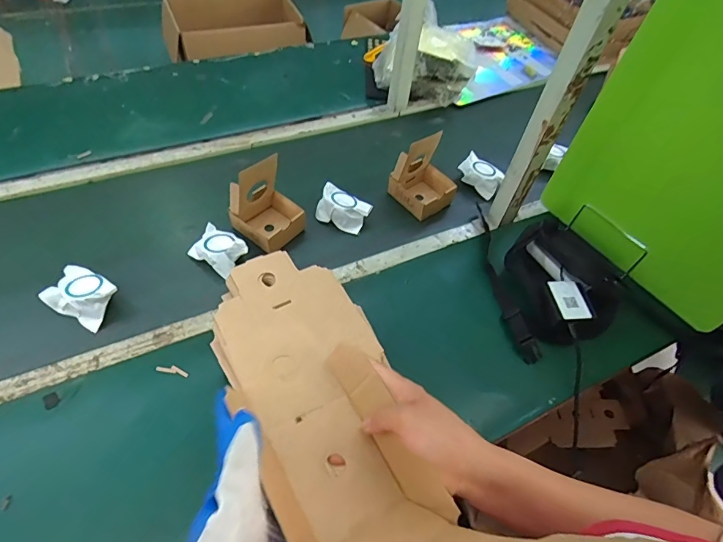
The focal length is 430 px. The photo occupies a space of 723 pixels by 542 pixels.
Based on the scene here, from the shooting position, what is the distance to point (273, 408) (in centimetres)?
40.9

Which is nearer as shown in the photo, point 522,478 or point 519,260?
point 522,478

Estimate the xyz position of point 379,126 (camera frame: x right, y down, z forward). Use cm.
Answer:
(4.7, -38.0, 112.8)

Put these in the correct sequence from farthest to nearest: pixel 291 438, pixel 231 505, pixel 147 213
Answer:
pixel 147 213 → pixel 291 438 → pixel 231 505

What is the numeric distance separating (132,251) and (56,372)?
36.9cm

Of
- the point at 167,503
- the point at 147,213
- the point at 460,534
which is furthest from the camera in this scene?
the point at 147,213

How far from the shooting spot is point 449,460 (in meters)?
0.35

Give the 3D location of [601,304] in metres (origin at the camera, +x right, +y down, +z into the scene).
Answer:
(0.418, 0.059, 0.749)

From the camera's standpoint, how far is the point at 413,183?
972 mm

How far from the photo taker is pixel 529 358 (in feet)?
2.34

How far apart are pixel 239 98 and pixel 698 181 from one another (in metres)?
1.03

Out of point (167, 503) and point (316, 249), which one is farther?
point (316, 249)

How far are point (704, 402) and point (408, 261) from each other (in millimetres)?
1011

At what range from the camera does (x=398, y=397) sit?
1.290 ft

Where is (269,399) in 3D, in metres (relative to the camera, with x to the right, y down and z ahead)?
(-0.089, 0.124, 0.414)

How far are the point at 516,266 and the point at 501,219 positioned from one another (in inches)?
5.91

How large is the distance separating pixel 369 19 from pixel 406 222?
172.5 centimetres

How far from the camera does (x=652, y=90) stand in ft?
1.75

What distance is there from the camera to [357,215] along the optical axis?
864mm

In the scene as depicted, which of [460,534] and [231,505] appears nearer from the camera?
[231,505]

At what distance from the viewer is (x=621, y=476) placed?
136.2 cm

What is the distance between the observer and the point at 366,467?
403 mm

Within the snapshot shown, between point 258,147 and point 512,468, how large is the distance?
0.91 m
